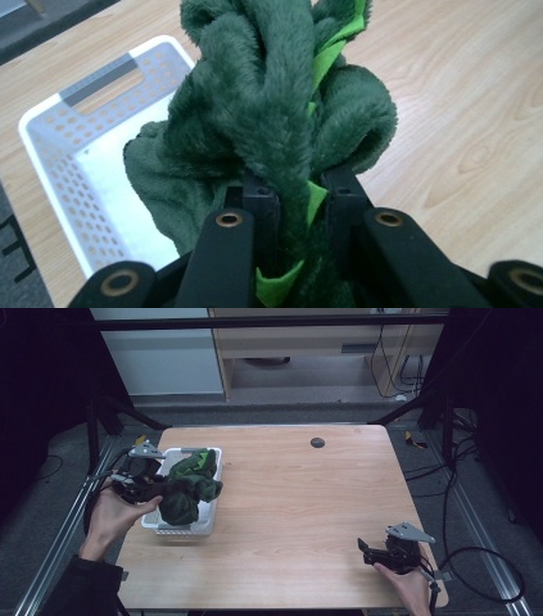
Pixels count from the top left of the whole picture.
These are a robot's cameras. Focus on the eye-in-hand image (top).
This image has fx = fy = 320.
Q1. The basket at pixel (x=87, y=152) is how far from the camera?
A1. 35.2 cm.

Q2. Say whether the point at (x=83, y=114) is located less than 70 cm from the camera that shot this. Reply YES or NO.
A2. YES.

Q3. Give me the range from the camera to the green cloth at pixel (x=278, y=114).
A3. 7.8 cm.

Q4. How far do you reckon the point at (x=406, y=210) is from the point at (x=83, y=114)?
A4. 35.0 cm.

